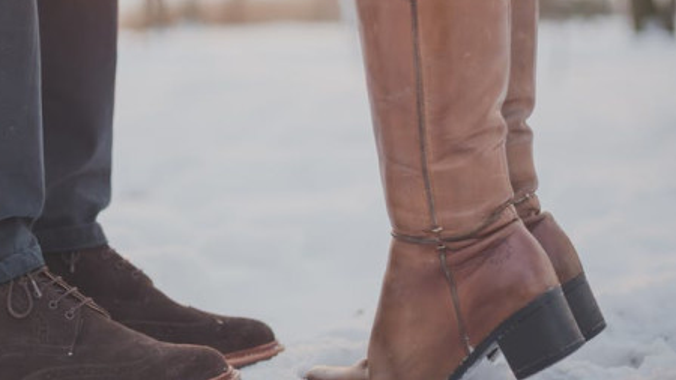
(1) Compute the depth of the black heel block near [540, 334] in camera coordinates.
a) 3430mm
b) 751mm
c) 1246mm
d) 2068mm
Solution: b) 751mm
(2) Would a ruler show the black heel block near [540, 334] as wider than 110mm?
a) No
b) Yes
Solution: a) No
